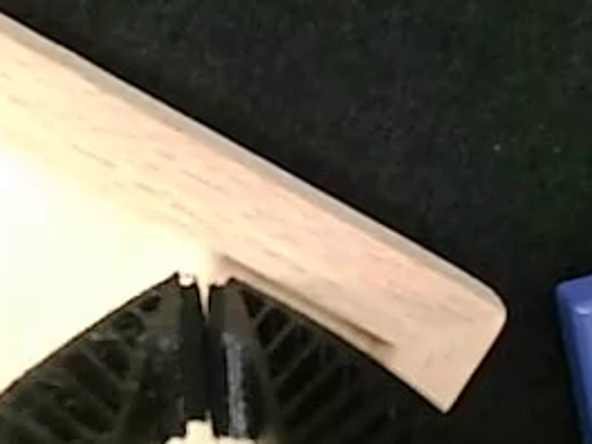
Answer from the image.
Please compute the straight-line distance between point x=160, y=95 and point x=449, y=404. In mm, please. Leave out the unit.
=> 53
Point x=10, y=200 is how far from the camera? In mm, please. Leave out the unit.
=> 123
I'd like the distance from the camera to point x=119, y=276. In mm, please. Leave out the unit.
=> 127
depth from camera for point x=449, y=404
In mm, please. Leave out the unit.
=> 130
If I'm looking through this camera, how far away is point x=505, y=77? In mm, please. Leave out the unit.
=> 123
